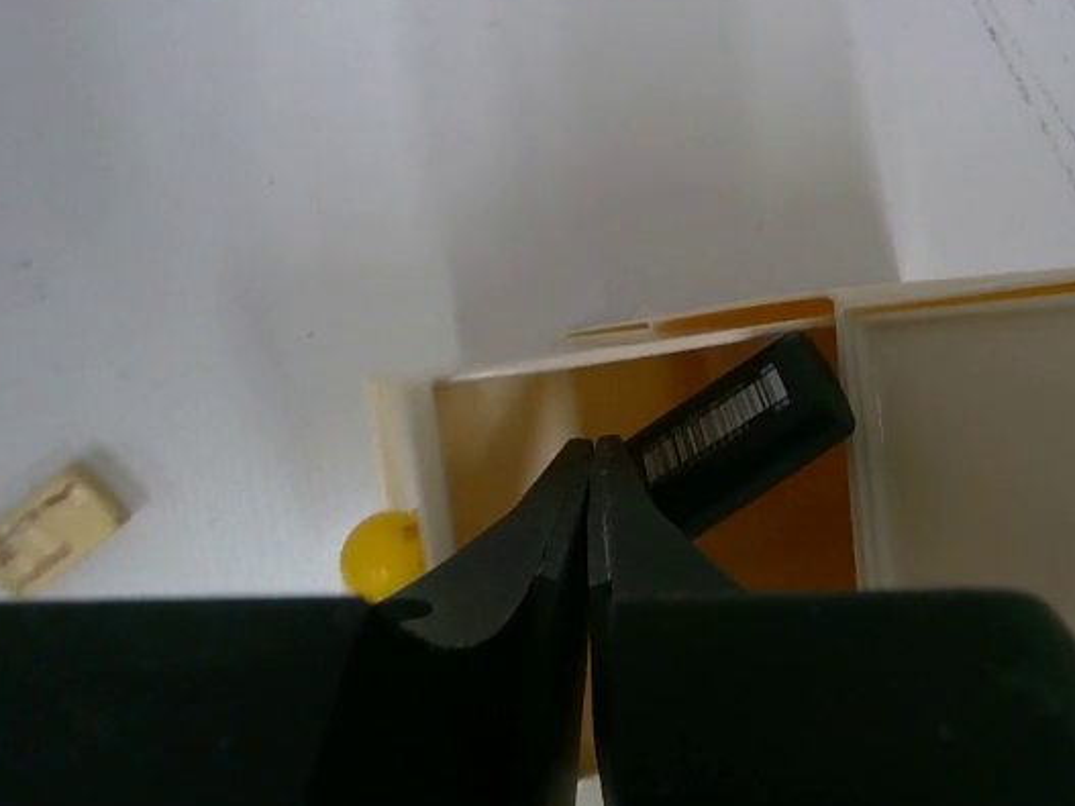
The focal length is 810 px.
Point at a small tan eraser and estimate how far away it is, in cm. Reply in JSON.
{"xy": [70, 517], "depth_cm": 22.3}
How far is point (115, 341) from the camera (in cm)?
23.9
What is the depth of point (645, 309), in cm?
31.0
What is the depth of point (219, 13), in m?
0.253
